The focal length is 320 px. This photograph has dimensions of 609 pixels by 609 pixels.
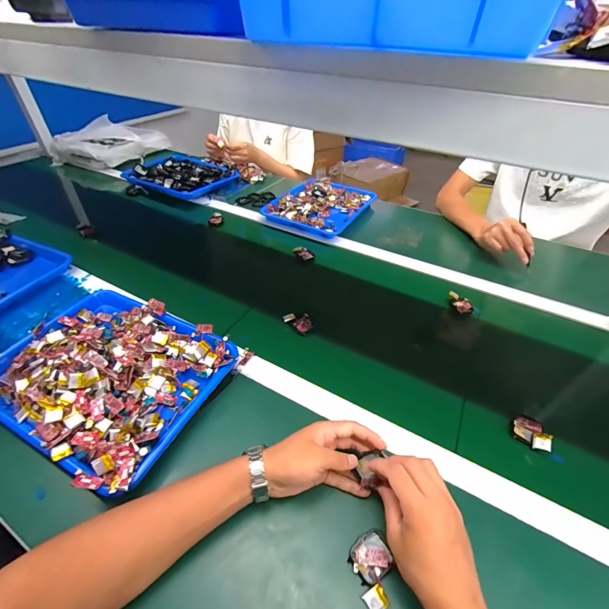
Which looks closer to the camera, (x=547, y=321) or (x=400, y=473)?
(x=400, y=473)

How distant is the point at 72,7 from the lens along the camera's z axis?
0.294 metres

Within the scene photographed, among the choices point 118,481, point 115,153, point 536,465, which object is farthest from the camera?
point 115,153

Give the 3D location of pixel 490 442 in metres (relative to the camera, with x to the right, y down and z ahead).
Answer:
(0.272, 0.202, 0.461)

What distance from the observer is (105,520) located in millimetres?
311

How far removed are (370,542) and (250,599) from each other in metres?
0.134

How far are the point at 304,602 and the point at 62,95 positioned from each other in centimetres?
140.1

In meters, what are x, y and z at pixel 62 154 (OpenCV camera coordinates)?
(-0.853, -0.529, 1.113)

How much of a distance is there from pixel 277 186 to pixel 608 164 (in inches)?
38.60

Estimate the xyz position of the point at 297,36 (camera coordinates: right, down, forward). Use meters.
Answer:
(-0.005, -0.187, 0.220)

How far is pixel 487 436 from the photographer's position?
463mm

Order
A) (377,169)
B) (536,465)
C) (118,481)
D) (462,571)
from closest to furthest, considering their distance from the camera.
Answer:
(462,571)
(118,481)
(536,465)
(377,169)

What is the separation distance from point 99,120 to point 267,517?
1.393 meters

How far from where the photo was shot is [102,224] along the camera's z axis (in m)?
1.355

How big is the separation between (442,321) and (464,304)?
0.611 m

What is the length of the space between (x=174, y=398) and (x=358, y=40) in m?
0.461

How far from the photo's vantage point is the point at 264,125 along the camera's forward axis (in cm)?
110.2

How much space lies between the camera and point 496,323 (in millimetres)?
1128

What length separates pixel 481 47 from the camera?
19.0 centimetres

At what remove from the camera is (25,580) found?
0.268 m

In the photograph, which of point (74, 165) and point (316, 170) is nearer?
point (74, 165)

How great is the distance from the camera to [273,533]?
35.4 cm

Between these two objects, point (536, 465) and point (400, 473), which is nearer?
point (400, 473)
